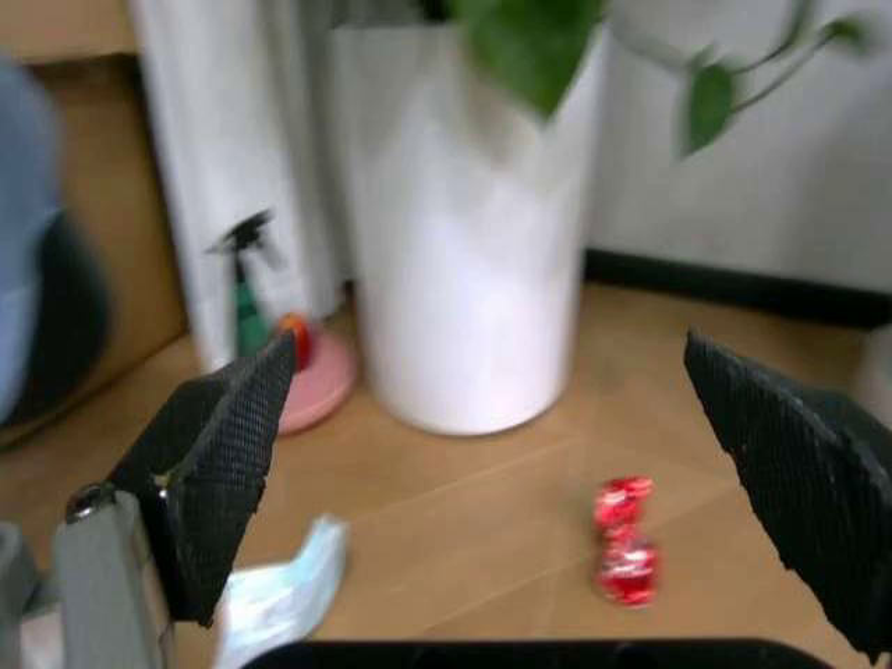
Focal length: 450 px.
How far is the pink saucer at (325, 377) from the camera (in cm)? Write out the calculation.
True span ≈ 16.5 cm
Edges: (298, 429), (343, 343)
Span in pixels = √((343 − 298)² + (429 − 343)²) = 97 px
Depth = focal length × true span / span in pixels = 450 × 16.5 / 97 = 76.5 cm
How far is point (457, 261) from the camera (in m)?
0.568
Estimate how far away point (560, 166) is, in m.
0.555
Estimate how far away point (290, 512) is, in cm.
58.9
